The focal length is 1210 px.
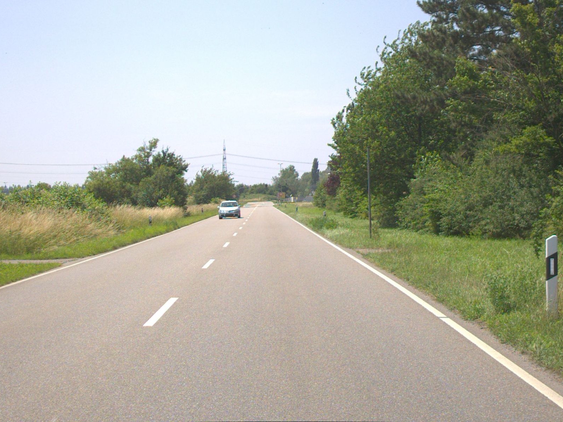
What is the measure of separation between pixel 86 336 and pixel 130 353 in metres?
1.76

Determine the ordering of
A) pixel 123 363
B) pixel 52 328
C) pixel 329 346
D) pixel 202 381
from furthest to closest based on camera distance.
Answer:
pixel 52 328
pixel 329 346
pixel 123 363
pixel 202 381

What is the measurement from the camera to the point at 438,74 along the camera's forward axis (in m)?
64.2

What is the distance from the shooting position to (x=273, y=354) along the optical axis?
38.0 ft

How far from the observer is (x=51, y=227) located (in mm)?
38865

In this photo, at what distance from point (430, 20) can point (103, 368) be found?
54297mm

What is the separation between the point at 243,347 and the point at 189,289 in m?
7.73

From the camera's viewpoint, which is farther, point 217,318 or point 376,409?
point 217,318

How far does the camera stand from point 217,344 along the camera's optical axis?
12.4m

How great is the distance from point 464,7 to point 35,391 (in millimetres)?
45645

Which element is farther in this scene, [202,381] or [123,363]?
[123,363]

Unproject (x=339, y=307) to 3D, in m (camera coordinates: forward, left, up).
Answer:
(16.65, -0.80, -1.32)

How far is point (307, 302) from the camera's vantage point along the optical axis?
56.9 feet

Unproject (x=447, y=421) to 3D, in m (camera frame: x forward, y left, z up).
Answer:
(8.25, -1.13, -1.43)

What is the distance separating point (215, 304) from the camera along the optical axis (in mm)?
16900

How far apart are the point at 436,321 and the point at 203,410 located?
645 centimetres

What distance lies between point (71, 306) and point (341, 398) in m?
8.78

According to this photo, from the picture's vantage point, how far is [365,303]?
17.2 m

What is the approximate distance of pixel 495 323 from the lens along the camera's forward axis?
13597 millimetres

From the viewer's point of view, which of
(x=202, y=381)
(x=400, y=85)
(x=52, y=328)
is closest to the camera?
(x=202, y=381)

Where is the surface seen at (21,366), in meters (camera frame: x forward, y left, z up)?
(11.00, 2.36, -1.40)

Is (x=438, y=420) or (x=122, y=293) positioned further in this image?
(x=122, y=293)

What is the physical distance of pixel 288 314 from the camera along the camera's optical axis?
15.5m
